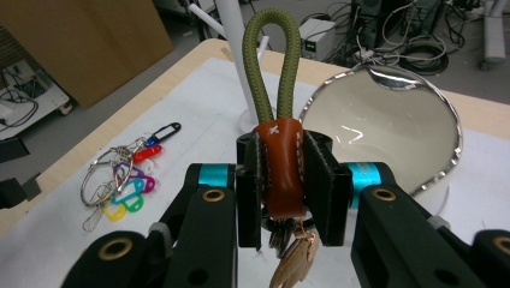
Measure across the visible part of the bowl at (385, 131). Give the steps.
Physical size ~ 12.3 cm
Opposite edges: (318, 89), (460, 155)
Size in the image = sqrt((460 - 318)**2 + (155 - 89)**2) = 157 px
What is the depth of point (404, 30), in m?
1.41
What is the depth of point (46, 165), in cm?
146.1
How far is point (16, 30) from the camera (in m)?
1.31
